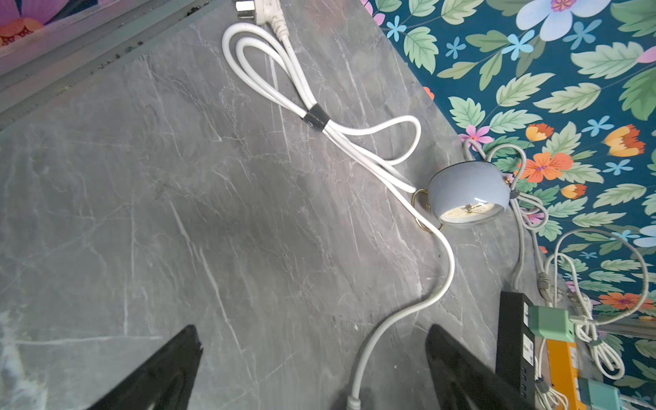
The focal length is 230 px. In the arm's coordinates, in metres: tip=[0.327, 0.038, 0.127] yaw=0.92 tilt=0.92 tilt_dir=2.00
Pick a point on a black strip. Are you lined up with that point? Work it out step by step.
Black strip: at (317, 118)
Spot straight below the gripper: (244, 312)
Gap right in the picture ≈ 0.056 m
Gap up in the picture ≈ 0.182 m
Picture right, in the arm's axes = (cos(yaw), sin(yaw)) = (cos(0.92), sin(0.92)) = (0.606, 0.796)
Picture up, in the arm's axes = (-sin(yaw), cos(yaw)) = (-0.796, 0.606)
Move = gap right × picture right + gap up × picture up = 0.056 × (0.606, 0.796) + 0.182 × (-0.796, 0.606) = (-0.111, 0.155) m
Goal = tip + move = (0.327, 0.038) + (-0.111, 0.155) = (0.216, 0.193) m
Length of the move = √((-0.111)² + 0.155²) = 0.191 m
Lined up (within 0.02 m)? 0.191 ≥ 0.02, so no
